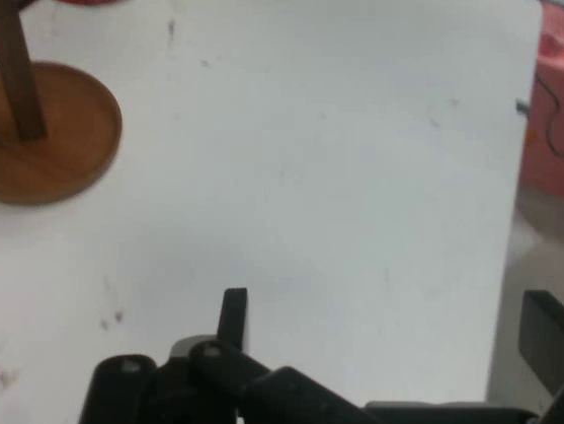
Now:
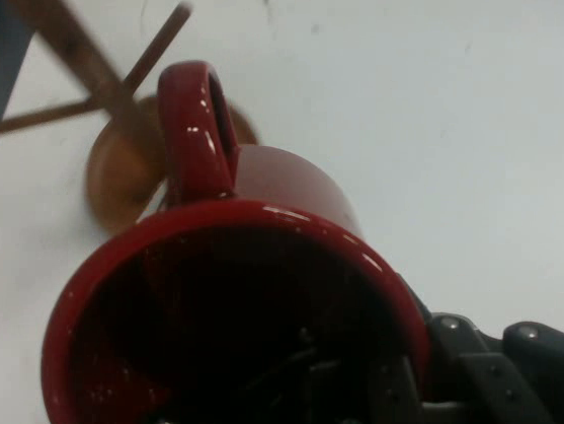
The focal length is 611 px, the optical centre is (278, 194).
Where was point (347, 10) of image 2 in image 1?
[237, 59]
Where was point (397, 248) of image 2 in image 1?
[213, 246]
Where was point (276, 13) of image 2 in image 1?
[177, 42]
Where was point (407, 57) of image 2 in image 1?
[274, 106]
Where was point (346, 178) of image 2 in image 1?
[190, 180]
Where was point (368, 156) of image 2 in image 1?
[214, 169]
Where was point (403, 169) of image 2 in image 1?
[241, 187]
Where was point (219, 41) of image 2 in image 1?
[118, 46]
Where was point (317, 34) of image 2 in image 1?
[205, 68]
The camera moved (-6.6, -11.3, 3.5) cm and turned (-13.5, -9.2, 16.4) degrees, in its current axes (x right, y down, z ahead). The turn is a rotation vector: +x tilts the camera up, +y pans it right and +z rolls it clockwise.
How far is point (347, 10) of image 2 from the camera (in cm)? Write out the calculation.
In image 1: (237, 59)
Lens distortion: small
Without the rotation = (237, 59) rotated by (13.5, 9.2, -16.4) degrees = (274, -96)
Shift in y = -96 - 10 = -106 px
Pixels from centre = -96 - 194 = -290 px
Depth = (focal length × move down - pixels from centre × move ahead) / shift = (611 × (-11.3) - (-290) × 3.5) / (-106) = (-6904.3 - (-1015)) / (-106) = -5889.3 / (-106) = 55.6 cm
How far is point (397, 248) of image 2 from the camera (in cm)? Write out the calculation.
In image 1: (213, 246)
Lens distortion: small
Without the rotation = (213, 246) rotated by (13.5, 9.2, -16.4) degrees = (307, 105)
Shift in y = 105 - 248 = -143 px
Pixels from centre = 105 - 194 = -89 px
Depth = (focal length × move down - pixels from centre × move ahead) / shift = (611 × (-11.3) - (-89) × 3.5) / (-143) = (-6904.3 - (-311.5)) / (-143) = -6592.8 / (-143) = 46.1 cm
